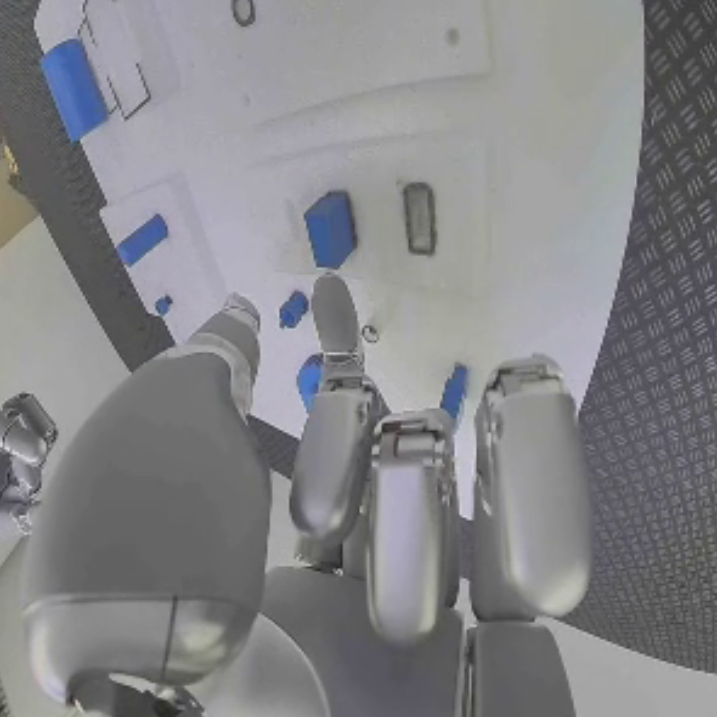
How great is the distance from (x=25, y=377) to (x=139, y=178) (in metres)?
1.255

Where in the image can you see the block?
(334, 232)

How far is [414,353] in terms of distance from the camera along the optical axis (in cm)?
17.5

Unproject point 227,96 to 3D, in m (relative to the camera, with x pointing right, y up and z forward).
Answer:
(-0.056, 0.100, 0.129)

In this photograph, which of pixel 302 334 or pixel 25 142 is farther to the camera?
pixel 25 142

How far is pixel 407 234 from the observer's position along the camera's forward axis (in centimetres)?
13.2

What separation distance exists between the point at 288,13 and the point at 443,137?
67mm

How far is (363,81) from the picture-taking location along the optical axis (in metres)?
0.103

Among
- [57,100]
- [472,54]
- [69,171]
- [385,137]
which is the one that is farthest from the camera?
[69,171]

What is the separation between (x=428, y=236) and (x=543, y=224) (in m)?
0.043

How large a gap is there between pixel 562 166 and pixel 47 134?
18.13 inches

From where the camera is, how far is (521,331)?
0.446ft

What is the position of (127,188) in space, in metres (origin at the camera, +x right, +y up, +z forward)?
(-0.178, 0.114, 0.210)

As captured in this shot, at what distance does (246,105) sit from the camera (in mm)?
128

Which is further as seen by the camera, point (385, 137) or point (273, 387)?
point (273, 387)

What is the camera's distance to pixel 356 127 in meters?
0.118

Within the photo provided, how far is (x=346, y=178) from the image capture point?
13.1 cm

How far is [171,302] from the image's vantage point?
0.259 meters
